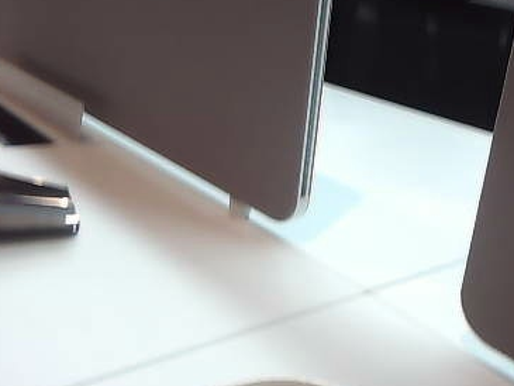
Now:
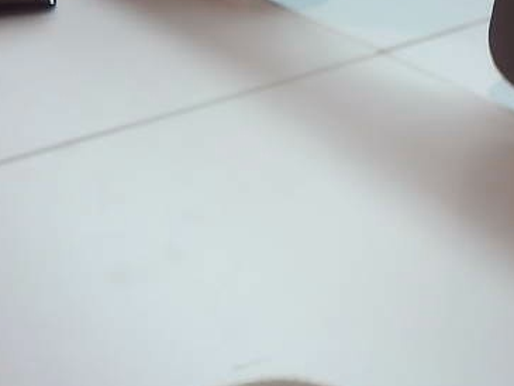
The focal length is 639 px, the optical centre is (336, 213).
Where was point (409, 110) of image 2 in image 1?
[389, 356]
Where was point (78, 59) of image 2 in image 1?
[95, 290]
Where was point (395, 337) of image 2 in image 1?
out of view
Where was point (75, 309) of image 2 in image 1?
out of view
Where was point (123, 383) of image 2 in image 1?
out of view
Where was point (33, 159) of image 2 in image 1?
out of view
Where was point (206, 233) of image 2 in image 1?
out of view
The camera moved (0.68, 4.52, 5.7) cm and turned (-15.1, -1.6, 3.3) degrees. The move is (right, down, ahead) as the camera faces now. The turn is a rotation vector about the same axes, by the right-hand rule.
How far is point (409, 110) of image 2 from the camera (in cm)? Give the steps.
Match in image 1: (389, 356)
Lens distortion: small
Corrected for the turn = (389, 356) rotated by (15.1, 1.6, -3.3) degrees = (409, 182)
Parallax in y = 182 − 110 = 72 px
Pixels from centre = 182 − 213 = -31 px
Depth = (focal length × move down − pixels from centre × move ahead) ÷ parallax = (639 × 4.52 − (-31) × 5.7) ÷ 72 = (2888.28 − (-176.7)) ÷ 72 = 3064.98 ÷ 72 = 42.6 cm
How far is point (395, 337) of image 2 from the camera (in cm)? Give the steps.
Match in image 1: out of view, so can't triangulate
Depth ≈ 25.7 cm
